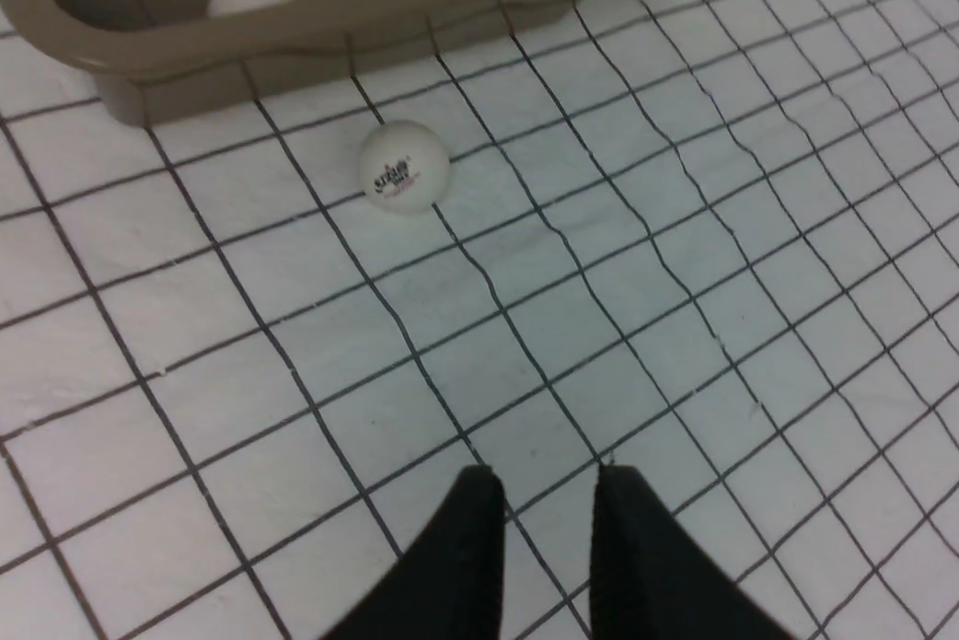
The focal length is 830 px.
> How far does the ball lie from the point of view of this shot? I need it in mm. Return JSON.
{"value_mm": 354}
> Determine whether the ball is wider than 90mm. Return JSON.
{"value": false}
